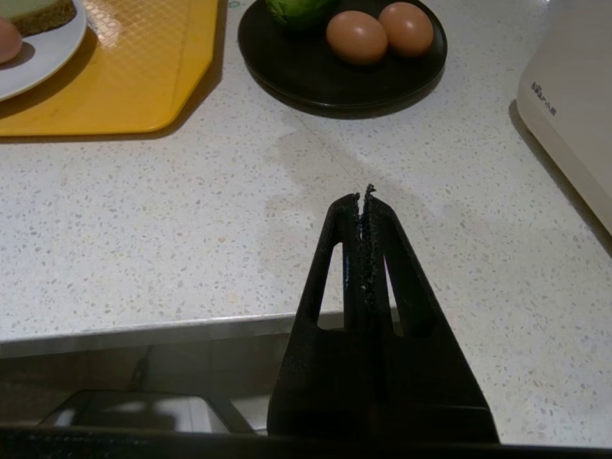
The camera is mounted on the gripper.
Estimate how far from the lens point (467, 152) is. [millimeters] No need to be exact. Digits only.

359

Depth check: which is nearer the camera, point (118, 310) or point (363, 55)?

point (118, 310)

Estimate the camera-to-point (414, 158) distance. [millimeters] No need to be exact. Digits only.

354

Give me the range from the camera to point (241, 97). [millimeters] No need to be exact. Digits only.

386

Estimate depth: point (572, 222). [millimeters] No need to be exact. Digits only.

329

